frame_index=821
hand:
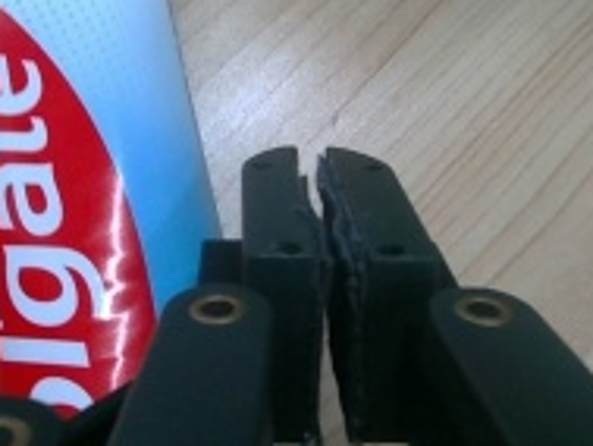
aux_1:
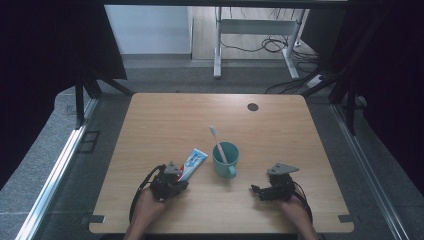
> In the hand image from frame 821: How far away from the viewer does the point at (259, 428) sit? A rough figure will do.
6 cm
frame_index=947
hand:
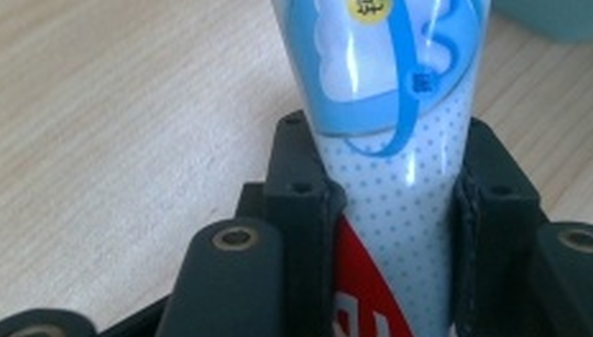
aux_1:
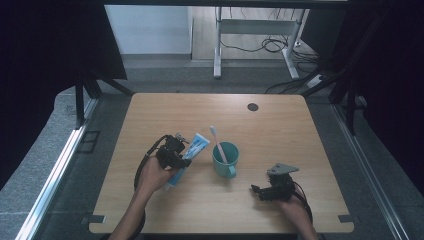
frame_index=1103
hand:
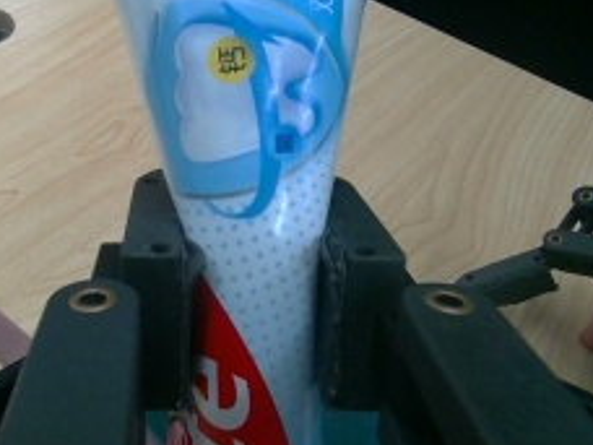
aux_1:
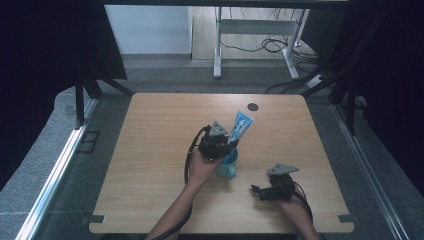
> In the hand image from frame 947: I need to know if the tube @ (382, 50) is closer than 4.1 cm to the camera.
nope
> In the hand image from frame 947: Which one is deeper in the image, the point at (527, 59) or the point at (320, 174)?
the point at (527, 59)
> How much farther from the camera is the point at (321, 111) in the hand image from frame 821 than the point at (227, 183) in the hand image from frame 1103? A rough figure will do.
6 cm
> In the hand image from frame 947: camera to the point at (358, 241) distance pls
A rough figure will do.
8 cm
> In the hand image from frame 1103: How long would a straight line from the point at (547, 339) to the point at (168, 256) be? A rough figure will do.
24 cm
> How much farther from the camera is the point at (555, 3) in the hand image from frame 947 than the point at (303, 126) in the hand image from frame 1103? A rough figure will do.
8 cm
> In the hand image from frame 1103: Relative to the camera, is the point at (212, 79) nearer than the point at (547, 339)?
yep
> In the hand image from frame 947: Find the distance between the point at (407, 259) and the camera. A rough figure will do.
8 cm
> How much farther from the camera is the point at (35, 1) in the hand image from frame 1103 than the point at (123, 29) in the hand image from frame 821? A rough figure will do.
25 cm
